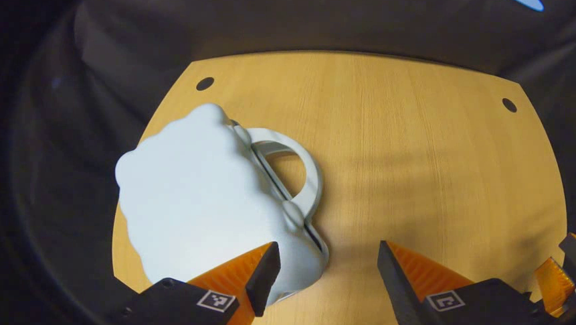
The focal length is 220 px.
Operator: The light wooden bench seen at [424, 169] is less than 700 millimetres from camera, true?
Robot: Yep.
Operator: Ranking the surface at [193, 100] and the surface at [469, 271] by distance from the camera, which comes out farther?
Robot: The surface at [193, 100].
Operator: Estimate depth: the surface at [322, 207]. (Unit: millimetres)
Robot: 340 millimetres.
